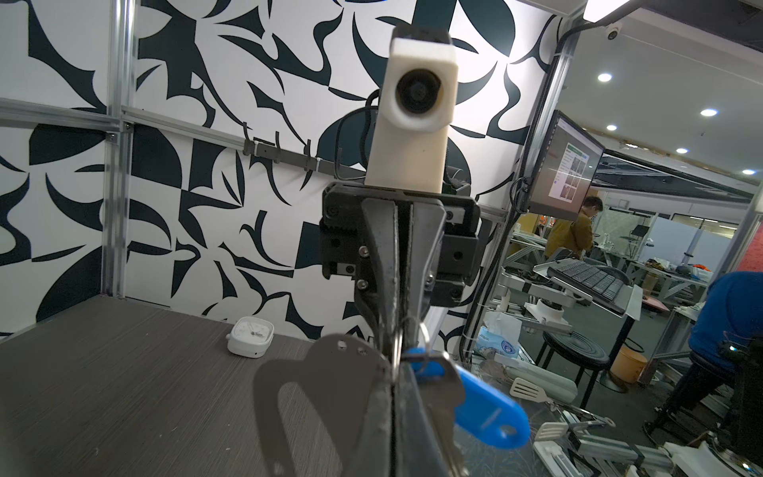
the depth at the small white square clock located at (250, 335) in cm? about 64.1 cm
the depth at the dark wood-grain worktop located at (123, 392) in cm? about 48.3 cm
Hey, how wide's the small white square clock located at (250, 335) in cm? about 9.5 cm
